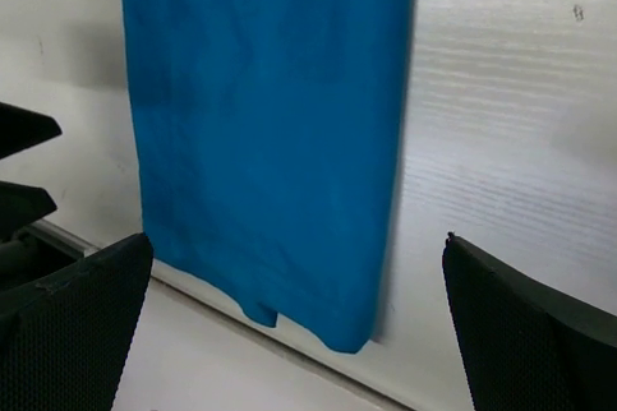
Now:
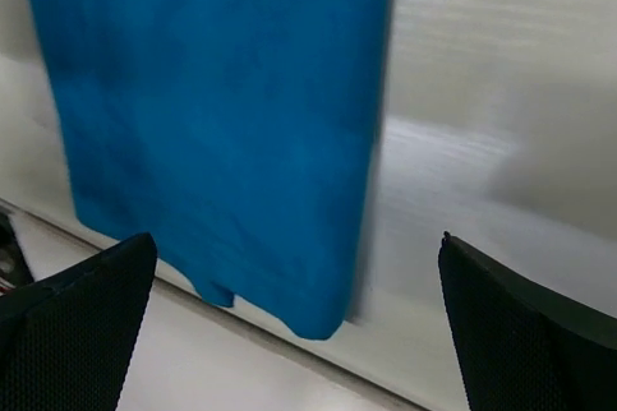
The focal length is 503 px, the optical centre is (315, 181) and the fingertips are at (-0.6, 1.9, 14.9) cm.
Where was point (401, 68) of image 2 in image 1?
[416, 123]
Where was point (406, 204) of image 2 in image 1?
[427, 233]
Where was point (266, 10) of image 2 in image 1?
[311, 78]
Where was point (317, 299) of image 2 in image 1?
[347, 315]
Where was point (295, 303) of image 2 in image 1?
[328, 319]
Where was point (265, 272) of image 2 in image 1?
[304, 292]
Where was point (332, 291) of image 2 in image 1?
[360, 307]
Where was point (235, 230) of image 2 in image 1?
[280, 256]
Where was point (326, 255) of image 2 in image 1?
[356, 276]
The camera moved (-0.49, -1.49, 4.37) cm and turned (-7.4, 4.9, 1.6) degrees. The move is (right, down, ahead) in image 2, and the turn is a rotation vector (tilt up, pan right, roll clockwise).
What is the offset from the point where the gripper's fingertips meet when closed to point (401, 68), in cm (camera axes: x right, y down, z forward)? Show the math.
Match in image 1: (416, 123)
Lens distortion: small
Without the rotation = (416, 123) rotated by (7.4, -4.9, -1.6) degrees = (371, 55)
Shift in x = 371 - 401 = -30 px
Pixels from centre = 371 - 315 = 56 px
Depth = (focal length * move right - pixels from centre * move ahead) / shift = (503 * (-0.49) - 56 * 4.37) / (-30) = (-246.47 - 244.72) / (-30) = -491.19 / (-30) = 16.4 cm
Right of the camera = (x - centre x) * depth / focal length = (401 - 315) * 16.4 / 503 = 2.8 cm
Down from the camera = (y - centre y) * depth / focal length = (68 - 181) * 16.4 / 503 = -3.7 cm
From the fingertips = (right, down, depth) - fingertips = (2.8, -3.7, 16.4) - (-0.6, 1.9, 14.9) = (3.4, -5.6, 1.5) cm
Between the fingers? no
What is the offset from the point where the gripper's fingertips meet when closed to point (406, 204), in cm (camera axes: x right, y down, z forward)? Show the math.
Match in image 1: (427, 233)
Lens distortion: small
Without the rotation = (427, 233) rotated by (7.4, -4.9, -1.6) degrees = (383, 165)
Shift in y = 165 - 204 = -39 px
Pixels from centre = 165 - 181 = -16 px
Depth = (focal length * move down - pixels from centre * move ahead) / shift = (503 * (-1.49) - (-16) * 4.37) / (-39) = (-749.47 - (-69.92)) / (-39) = -679.55 / (-39) = 17.4 cm
Right of the camera = (x - centre x) * depth / focal length = (406 - 315) * 17.4 / 503 = 3.1 cm
Down from the camera = (y - centre y) * depth / focal length = (204 - 181) * 17.4 / 503 = 0.8 cm
From the fingertips = (right, down, depth) - fingertips = (3.1, 0.8, 17.4) - (-0.6, 1.9, 14.9) = (3.7, -1.1, 2.5) cm
Between the fingers? no
